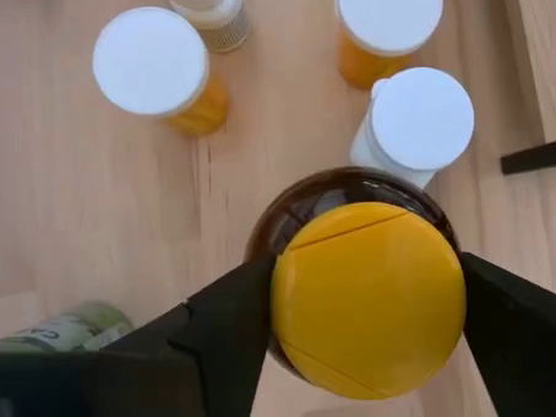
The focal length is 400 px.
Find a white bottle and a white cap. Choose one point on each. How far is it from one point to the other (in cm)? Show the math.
White bottle: pixel (414, 134), depth: about 14.9 cm
White cap: pixel (151, 63), depth: about 16.0 cm
Difference across the image: about 10.8 cm
Depth difference = 16.0 - 14.9 = 1.1 cm
Straight-line distance = sqrt(difference across the image^2 + depth difference^2) = sqrt(10.8^2 + 1.1^2) = 10.9 cm
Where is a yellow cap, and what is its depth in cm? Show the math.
Location: (368, 282)
Edge pixels: (272, 301), (464, 301)
Size in the image = 464 - 272 = 192 px
Physical size: about 4.4 cm
Depth = focal length * physical size / size in the image = 400 * 4.4 / 192 = 9.2 cm
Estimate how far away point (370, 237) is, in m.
0.090
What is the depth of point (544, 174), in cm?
23.8
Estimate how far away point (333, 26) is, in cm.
23.4
